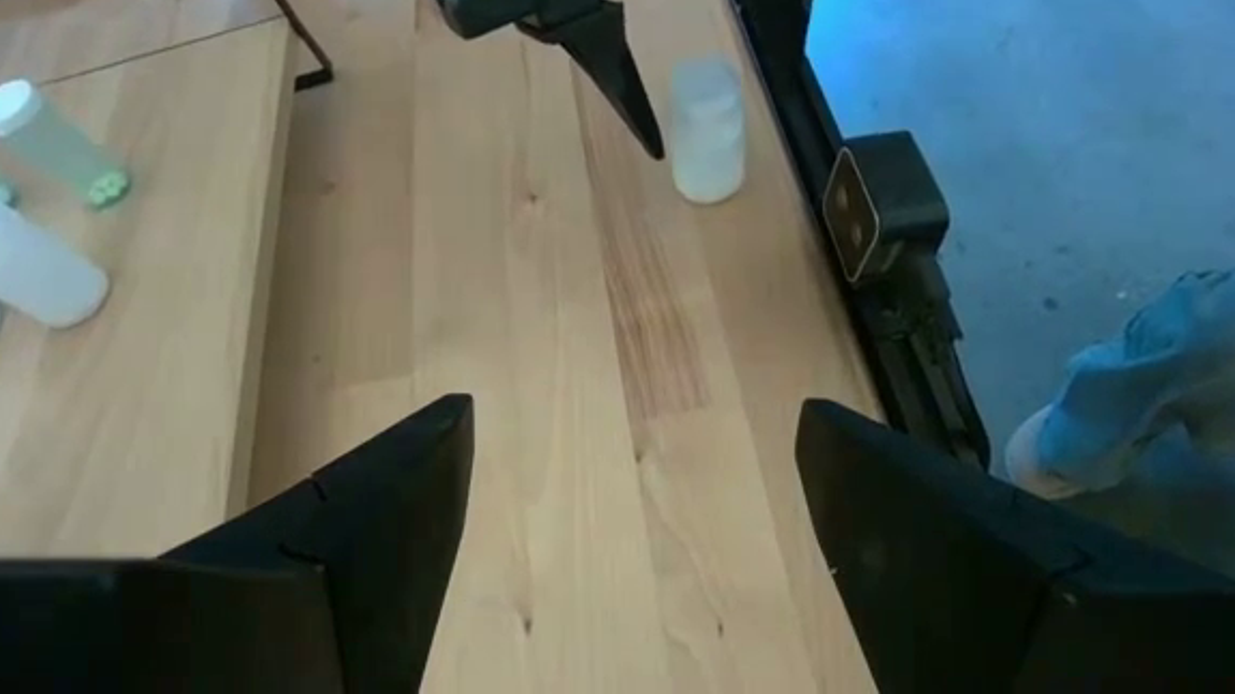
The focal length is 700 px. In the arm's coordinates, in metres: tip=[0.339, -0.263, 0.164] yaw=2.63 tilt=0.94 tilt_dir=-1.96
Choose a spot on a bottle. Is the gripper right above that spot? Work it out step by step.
Bottle: pixel (18, 117)
Where the gripper would land: (682, 620)
Error right in the picture ≈ -0.270 m
Error up in the picture ≈ 0.196 m
Picture right, in the arm's axes = (cos(yaw), sin(yaw)) = (cos(2.63), sin(2.63)) = (-0.872, 0.490)
Picture up, in the arm's axes = (-sin(yaw), cos(yaw)) = (-0.490, -0.872)
Move = error right × picture right + error up × picture up = -0.270 × (-0.872, 0.490) + 0.196 × (-0.490, -0.872) = (0.139, -0.303) m
New position = tip + move = (0.339, -0.263) + (0.139, -0.303) = (0.478, -0.566) m
Length of the move = √(0.139² + (-0.303)²) = 0.333 m
Lined up (within 0.02 m)? 0.333 ≥ 0.02, so no
